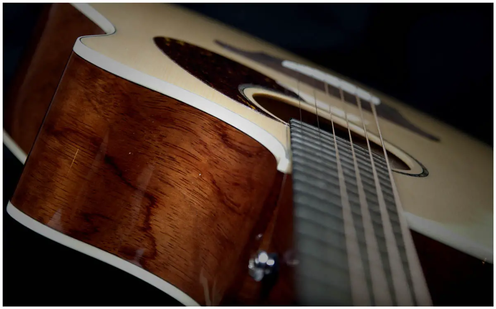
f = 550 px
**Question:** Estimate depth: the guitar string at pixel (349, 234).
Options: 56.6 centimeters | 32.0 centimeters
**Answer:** 56.6 centimeters

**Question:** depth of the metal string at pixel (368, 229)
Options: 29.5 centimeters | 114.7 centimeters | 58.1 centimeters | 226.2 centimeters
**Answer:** 58.1 centimeters

